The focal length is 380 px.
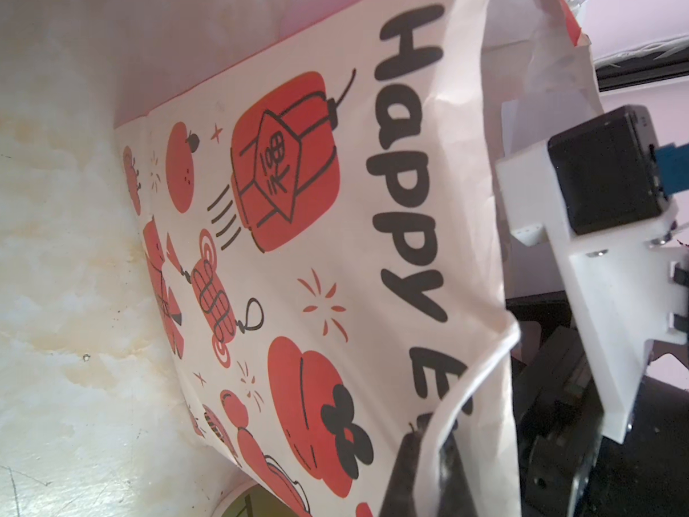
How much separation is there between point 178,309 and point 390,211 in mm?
178

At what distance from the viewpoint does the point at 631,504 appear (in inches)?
4.21

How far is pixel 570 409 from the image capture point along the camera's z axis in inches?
4.44

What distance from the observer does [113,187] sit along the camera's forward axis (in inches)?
10.70

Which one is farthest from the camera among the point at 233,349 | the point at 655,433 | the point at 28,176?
the point at 28,176

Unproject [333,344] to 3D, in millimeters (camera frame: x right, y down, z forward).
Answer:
(-2, 24, 119)

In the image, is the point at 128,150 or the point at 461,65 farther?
the point at 128,150

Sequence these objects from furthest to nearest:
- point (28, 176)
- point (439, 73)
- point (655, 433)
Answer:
point (28, 176), point (655, 433), point (439, 73)

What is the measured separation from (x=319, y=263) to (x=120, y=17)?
0.806 feet

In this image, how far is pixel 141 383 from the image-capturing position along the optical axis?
290 mm

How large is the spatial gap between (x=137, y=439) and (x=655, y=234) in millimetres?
317

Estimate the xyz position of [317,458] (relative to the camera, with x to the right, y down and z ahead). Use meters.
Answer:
(-0.007, 0.065, 0.142)

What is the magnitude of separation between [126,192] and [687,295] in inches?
11.92

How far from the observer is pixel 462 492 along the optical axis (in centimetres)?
7.1

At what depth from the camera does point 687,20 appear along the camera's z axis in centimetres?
53.0

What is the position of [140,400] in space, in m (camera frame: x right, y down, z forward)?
(-0.128, 0.086, 0.291)

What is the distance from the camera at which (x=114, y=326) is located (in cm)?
27.8

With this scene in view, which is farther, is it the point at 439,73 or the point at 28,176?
the point at 28,176

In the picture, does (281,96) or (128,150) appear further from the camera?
(128,150)

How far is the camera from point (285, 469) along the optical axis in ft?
0.548

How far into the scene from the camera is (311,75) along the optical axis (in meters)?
0.103

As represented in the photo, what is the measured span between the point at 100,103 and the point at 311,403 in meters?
0.229

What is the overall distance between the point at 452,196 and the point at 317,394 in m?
0.083
